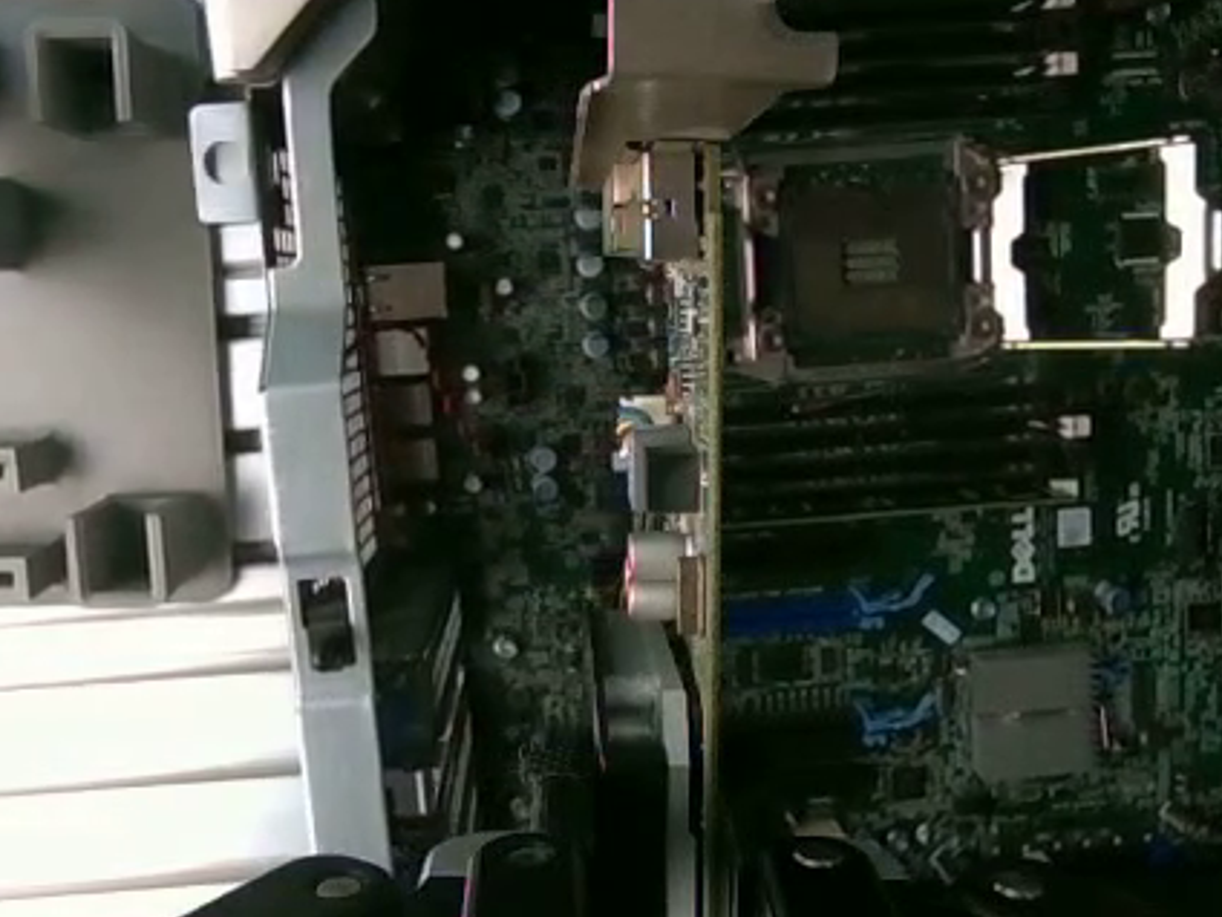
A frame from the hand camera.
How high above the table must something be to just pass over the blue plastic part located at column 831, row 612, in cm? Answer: 2.6 cm
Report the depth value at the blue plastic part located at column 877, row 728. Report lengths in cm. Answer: 38.5 cm
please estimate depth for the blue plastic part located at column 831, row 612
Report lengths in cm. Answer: 38.7 cm
